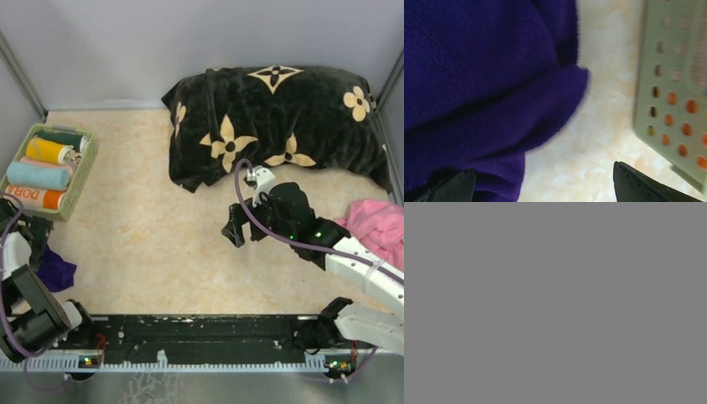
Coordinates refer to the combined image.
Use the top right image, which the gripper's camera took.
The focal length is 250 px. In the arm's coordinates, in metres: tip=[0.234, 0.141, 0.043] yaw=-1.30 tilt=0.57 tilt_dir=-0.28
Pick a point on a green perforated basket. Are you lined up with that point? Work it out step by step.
Green perforated basket: pixel (662, 114)
Going straight down, the gripper lands at: (528, 145)
Error right in the image ≈ 0.085 m
Error up in the image ≈ 0.026 m
Image right, in the arm's axes = (cos(yaw), sin(yaw)) = (cos(-1.30), sin(-1.30)) = (0.267, -0.964)
Image up, in the arm's axes = (-sin(yaw), cos(yaw)) = (0.964, 0.267)
Move = error right × image right + error up × image up = 0.085 × (0.267, -0.964) + 0.026 × (0.964, 0.267) = (0.048, -0.075) m
Goal = tip + move = (0.234, 0.141) + (0.048, -0.075) = (0.282, 0.066) m
Length of the move = √(0.048² + (-0.075)²) = 0.089 m
Lined up (within 0.02 m)? 0.089 ≥ 0.02, so no
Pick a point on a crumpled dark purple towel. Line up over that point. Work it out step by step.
Crumpled dark purple towel: pixel (440, 85)
Going straight down, the gripper lands at: (528, 145)
Error right in the image ≈ -0.051 m
Error up in the image ≈ 0.053 m
Image right, in the arm's axes = (cos(yaw), sin(yaw)) = (cos(-1.30), sin(-1.30)) = (0.267, -0.964)
Image up, in the arm's axes = (-sin(yaw), cos(yaw)) = (0.964, 0.267)
Move = error right × image right + error up × image up = -0.051 × (0.267, -0.964) + 0.053 × (0.964, 0.267) = (0.037, 0.063) m
Goal = tip + move = (0.234, 0.141) + (0.037, 0.063) = (0.271, 0.204) m
Length of the move = √(0.037² + 0.063²) = 0.073 m
Already lined up (within 0.02 m)? 0.073 ≥ 0.02, so no
